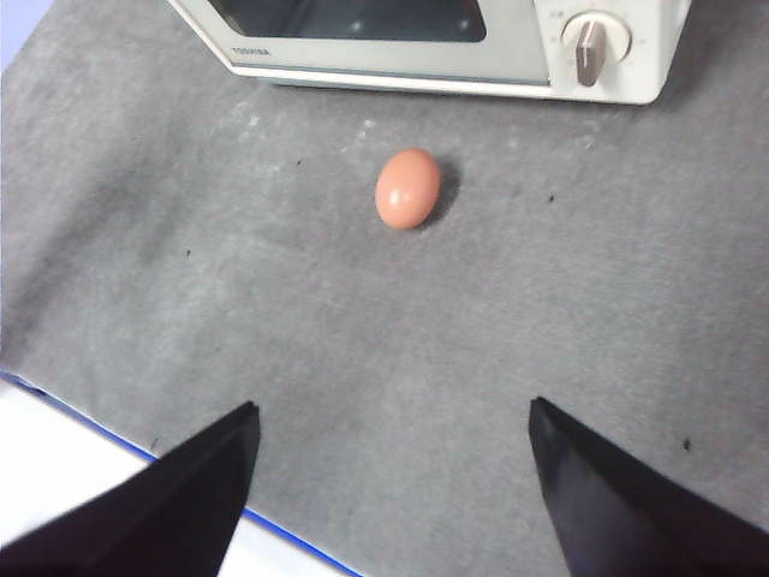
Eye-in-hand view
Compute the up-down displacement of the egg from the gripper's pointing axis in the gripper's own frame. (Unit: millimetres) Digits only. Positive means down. -8
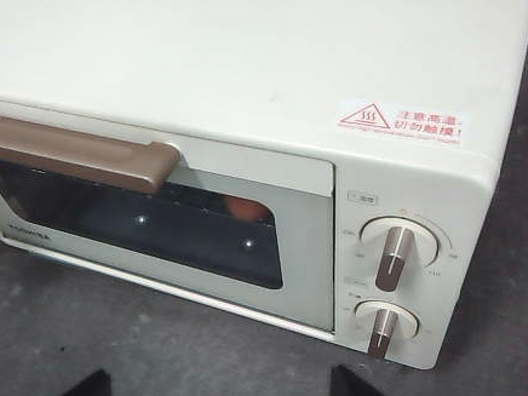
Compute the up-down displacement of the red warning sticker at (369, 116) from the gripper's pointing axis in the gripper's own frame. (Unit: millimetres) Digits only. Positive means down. -42
